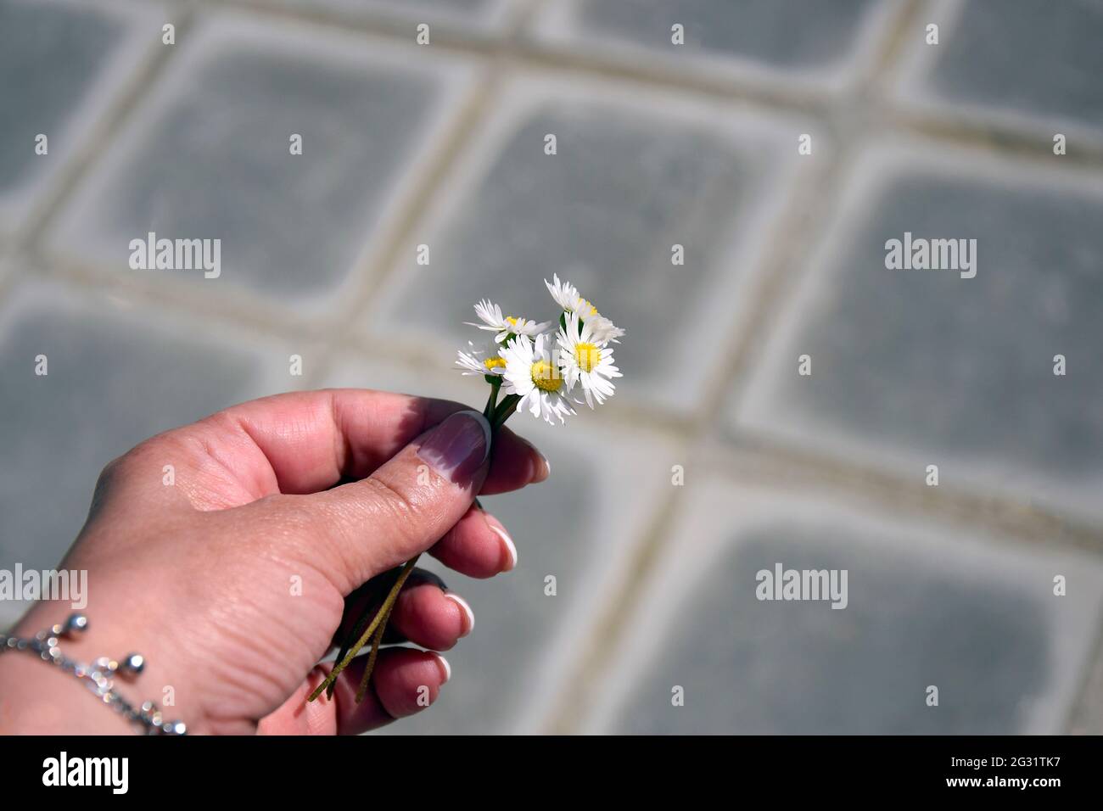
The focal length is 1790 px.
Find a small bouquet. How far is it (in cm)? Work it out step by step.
Position in the image: (523, 388)
Opposite edges: (315, 698), (583, 298)
Size in pixels = √((583 − 315)² + (698 − 298)²) = 481 px
Physical size ≈ 10.2 cm
Distance from the camera = focal length × physical size / size in pixels = 1790 × 10.2 / 481 = 38.0 cm
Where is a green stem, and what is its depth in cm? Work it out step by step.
Position in the image: (370, 629)
Opposite edges: (308, 701), (420, 555)
Size in pixels = √((420 − 308)² + (701 − 555)²) = 184 px
Physical size ≈ 4.0 cm
Distance from the camera = focal length × physical size / size in pixels = 1790 × 4.0 / 184 = 38.9 cm
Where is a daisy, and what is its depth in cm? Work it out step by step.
Position in the image: (585, 360)
Opposite edges: (570, 316), (602, 402)
Size in pixels = √((602 − 570)² + (402 − 316)²) = 92 px
Physical size ≈ 1.9 cm
Distance from the camera = focal length × physical size / size in pixels = 1790 × 1.9 / 92 = 37.0 cm
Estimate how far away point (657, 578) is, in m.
0.49
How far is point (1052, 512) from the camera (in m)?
0.49
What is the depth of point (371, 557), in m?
0.38
